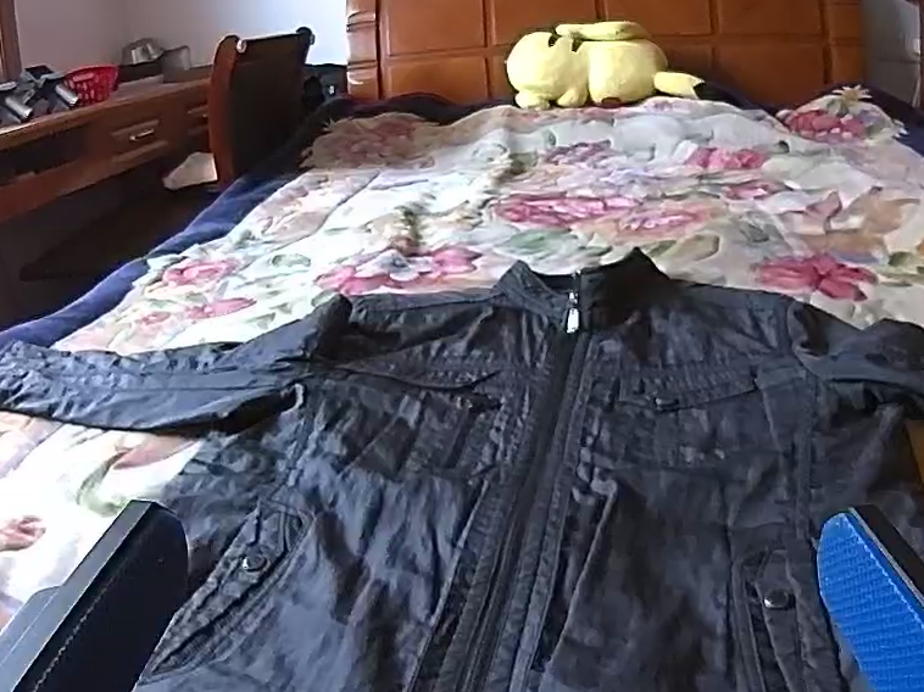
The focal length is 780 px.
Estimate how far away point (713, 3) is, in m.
1.94
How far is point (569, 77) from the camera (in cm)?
190.4
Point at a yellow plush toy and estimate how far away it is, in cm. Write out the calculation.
Pixel: (605, 61)
Edges: (507, 68), (664, 59)
Size in the image = √((664 − 507)² + (68 − 59)²) = 157 px
Actual size ≈ 39.9 cm
Distance = focal length × actual size / size in the image = 780 × 39.9 / 157 = 198.2 cm
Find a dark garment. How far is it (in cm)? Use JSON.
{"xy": [504, 671], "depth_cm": 27.1}
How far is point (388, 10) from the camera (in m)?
2.13
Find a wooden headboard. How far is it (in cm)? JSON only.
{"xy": [753, 12], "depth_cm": 192.0}
